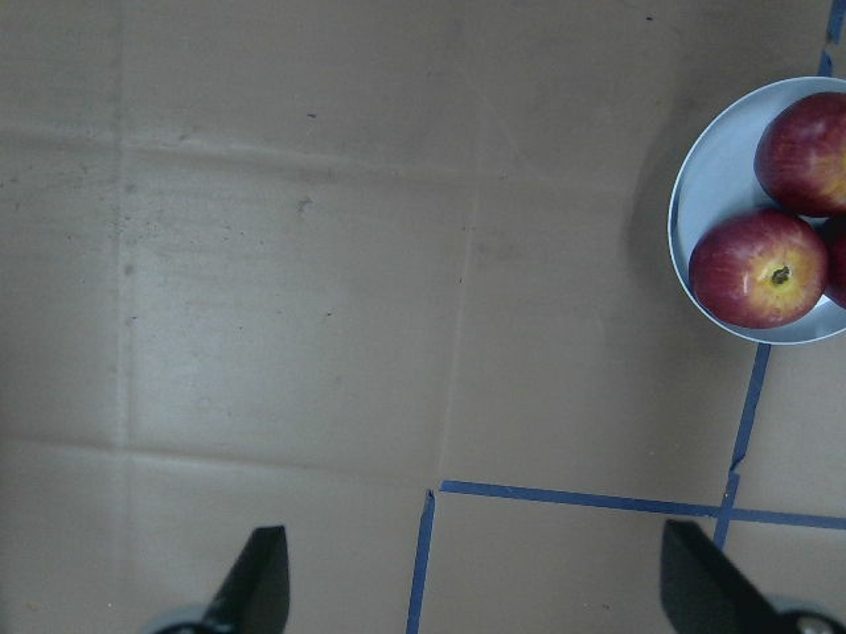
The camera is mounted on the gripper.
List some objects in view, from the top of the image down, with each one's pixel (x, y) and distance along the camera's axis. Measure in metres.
- red apple: [800, 161]; 0.371 m
- white bowl: [717, 180]; 0.429 m
- red apple: [760, 268]; 0.378 m

